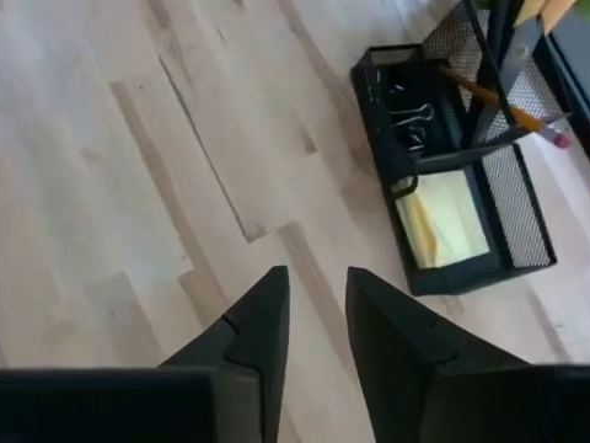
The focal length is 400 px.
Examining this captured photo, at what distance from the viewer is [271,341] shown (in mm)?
67

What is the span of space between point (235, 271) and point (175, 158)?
97 millimetres

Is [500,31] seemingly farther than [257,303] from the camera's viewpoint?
Yes

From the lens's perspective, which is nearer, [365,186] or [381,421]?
[381,421]

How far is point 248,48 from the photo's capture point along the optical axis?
33.5cm

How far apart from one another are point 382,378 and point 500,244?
32.2 cm

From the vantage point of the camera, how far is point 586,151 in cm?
41.4

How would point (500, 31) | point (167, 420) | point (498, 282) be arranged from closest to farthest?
1. point (167, 420)
2. point (500, 31)
3. point (498, 282)

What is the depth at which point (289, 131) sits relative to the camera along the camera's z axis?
0.33 meters

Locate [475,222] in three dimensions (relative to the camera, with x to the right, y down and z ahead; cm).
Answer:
(15.9, 0.0, 35.6)

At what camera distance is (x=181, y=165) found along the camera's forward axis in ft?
0.99

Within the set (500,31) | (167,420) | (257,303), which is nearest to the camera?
(167,420)

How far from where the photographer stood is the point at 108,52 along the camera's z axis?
303 millimetres

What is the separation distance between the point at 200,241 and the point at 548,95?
383 mm

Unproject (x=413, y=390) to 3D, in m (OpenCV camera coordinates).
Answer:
(0.020, 0.029, 0.068)

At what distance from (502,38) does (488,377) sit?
12.27 inches

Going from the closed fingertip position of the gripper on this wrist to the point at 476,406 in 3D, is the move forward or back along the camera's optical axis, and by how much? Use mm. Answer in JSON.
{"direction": "back", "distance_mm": 59}

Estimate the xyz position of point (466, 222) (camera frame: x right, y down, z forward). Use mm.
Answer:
(150, 0, 354)

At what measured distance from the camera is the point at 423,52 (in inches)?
13.80

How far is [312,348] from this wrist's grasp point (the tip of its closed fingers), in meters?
0.21

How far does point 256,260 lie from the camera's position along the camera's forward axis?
11.93 inches

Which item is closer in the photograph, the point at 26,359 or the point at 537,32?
the point at 26,359

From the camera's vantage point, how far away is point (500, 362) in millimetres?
62

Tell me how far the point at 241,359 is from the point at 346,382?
268 mm

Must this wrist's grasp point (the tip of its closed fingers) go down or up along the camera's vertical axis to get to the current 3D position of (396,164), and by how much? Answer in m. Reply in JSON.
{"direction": "up", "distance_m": 0.064}

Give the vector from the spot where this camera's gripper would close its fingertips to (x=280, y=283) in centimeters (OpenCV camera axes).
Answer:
(-1.2, -0.4, -1.5)
